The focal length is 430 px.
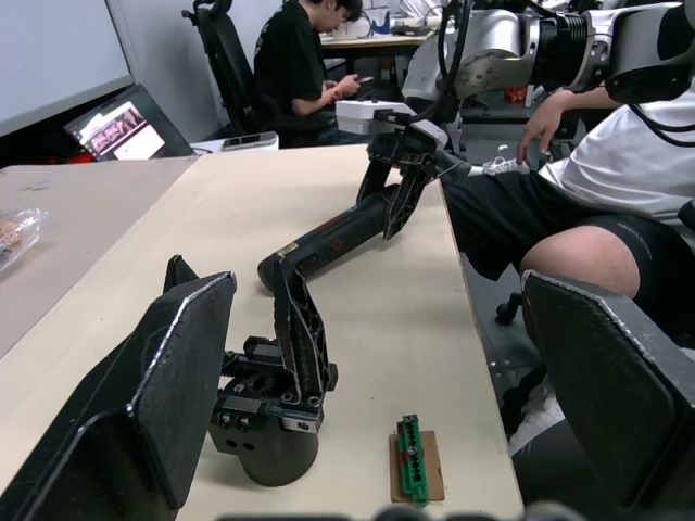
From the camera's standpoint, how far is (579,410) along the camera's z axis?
0.260ft

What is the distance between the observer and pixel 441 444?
9.85 inches

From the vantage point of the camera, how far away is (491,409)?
265 millimetres

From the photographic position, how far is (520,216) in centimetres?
95.4

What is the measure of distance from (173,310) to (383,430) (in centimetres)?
21.8

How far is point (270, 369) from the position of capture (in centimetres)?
23.1

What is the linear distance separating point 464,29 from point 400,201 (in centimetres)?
15.1

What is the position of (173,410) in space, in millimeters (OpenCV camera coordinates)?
(-27, 25, 68)

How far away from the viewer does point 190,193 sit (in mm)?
599

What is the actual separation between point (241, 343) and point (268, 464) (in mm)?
129

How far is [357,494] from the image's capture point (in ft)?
0.757

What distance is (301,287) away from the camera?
0.639 ft

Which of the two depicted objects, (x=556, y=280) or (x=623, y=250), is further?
(x=623, y=250)

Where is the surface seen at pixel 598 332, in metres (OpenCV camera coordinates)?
(0.043, 0.013, 0.073)

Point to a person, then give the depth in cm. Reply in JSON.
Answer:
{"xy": [609, 185], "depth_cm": 84.1}

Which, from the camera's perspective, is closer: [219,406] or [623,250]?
[219,406]

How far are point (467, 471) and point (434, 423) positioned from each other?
0.034 m

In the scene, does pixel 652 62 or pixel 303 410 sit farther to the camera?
pixel 652 62
